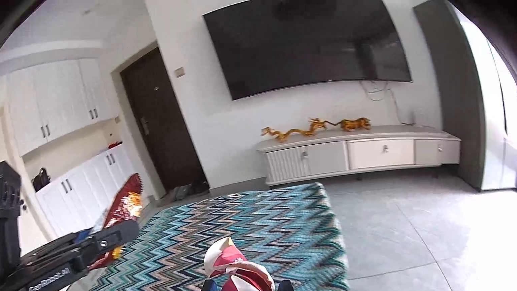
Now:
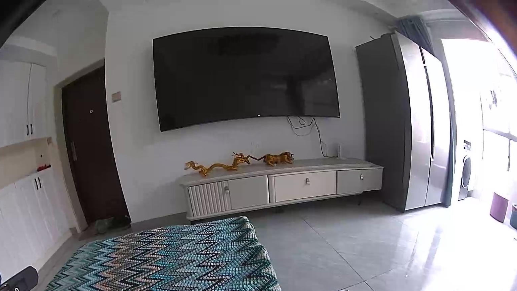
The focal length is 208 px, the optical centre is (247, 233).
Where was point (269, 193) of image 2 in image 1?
[348, 160]
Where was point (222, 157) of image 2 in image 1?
[298, 122]
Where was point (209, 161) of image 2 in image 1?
[286, 127]
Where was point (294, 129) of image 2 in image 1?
[369, 93]
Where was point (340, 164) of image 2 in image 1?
[417, 132]
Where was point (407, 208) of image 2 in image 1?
[483, 188]
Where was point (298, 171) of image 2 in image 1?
[375, 138]
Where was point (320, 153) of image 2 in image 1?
[396, 119]
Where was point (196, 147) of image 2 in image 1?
[271, 113]
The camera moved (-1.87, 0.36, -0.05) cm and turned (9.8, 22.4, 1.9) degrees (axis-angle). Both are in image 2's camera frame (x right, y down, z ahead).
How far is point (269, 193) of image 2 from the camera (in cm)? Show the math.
Same point in image 1: (348, 160)
Lens distortion: too large to triangulate
Depth ≈ 154.7 cm
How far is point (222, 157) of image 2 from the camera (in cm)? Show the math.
Same point in image 1: (298, 122)
Lens distortion: too large to triangulate
Depth ≈ 161.1 cm
